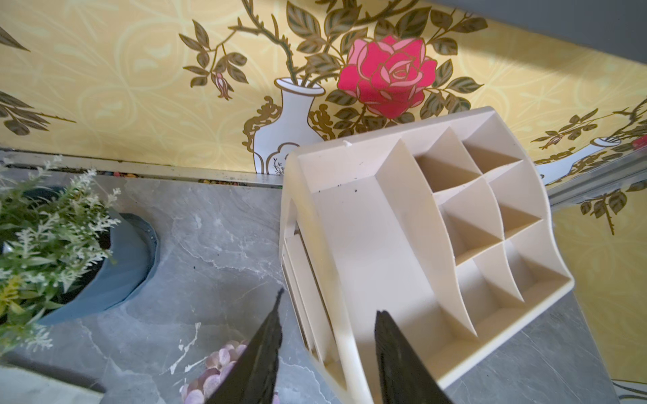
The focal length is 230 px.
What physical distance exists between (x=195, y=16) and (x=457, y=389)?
1.919 ft

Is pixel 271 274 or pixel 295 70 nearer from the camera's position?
pixel 295 70

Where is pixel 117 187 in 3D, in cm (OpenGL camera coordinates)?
(-35.0, 1.5, -38.1)

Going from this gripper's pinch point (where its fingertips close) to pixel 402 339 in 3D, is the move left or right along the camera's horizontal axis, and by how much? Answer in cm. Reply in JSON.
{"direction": "right", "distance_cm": 2.6}

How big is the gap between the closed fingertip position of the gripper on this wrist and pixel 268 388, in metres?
0.03

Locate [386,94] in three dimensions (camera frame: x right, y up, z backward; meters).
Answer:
(0.083, 0.130, -0.308)

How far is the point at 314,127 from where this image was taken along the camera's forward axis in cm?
35.7

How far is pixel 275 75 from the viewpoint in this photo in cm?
27.7

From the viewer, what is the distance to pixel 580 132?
38.9cm

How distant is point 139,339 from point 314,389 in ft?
0.82

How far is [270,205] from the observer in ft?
1.39

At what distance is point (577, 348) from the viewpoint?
0.43 m

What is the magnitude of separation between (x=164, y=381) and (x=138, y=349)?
0.05 meters

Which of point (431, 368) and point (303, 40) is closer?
point (431, 368)

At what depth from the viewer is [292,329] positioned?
35.1 cm

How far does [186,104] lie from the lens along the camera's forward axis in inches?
12.20

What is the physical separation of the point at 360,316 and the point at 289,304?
0.23 meters

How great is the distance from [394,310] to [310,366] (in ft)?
0.78

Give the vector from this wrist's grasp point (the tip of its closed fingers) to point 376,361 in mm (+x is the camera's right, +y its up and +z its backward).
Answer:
(36, -60, -66)

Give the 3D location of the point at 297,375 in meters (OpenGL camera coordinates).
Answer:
(-0.041, -0.244, -0.329)

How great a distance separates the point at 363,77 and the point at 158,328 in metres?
0.42

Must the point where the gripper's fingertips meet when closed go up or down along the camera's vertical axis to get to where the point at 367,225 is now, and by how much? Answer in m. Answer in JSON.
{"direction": "up", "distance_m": 0.027}

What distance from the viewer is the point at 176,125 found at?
34.4 centimetres

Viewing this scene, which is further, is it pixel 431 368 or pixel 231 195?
pixel 231 195

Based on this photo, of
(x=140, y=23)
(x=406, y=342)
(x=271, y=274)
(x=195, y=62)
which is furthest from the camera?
(x=271, y=274)

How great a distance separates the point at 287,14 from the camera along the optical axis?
8.76 inches

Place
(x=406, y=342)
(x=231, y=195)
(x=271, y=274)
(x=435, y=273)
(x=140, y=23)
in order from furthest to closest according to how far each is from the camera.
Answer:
(x=231, y=195) → (x=271, y=274) → (x=140, y=23) → (x=435, y=273) → (x=406, y=342)
